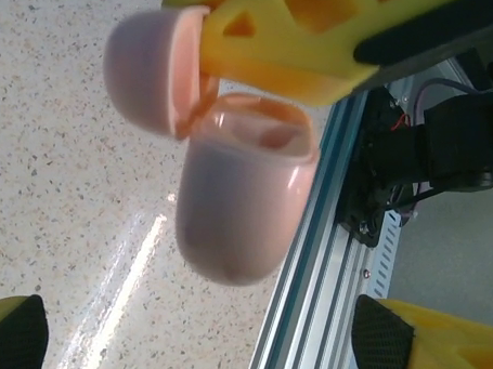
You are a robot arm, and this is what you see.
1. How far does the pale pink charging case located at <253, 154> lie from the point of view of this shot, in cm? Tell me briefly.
About 6.4 centimeters.
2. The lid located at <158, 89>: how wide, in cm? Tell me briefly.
It's about 1.7 centimeters across.
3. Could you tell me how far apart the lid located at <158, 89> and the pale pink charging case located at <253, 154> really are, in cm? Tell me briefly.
About 1.8 centimeters apart.
